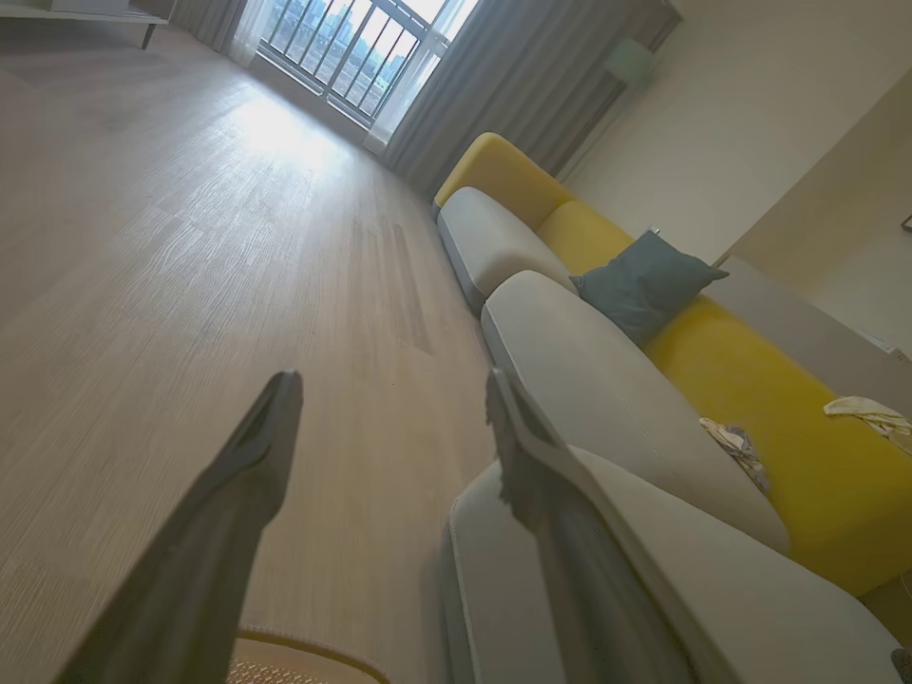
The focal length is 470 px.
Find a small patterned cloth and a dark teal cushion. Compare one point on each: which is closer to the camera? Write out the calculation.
Small patterned cloth: at (733, 440), depth: about 125.4 cm
Dark teal cushion: at (640, 291), depth: about 182.0 cm
Depths: 125.4 < 182.0
Closer to the camera: small patterned cloth
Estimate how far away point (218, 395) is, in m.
0.827
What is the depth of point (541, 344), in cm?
145.7
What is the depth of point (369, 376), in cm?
116.8
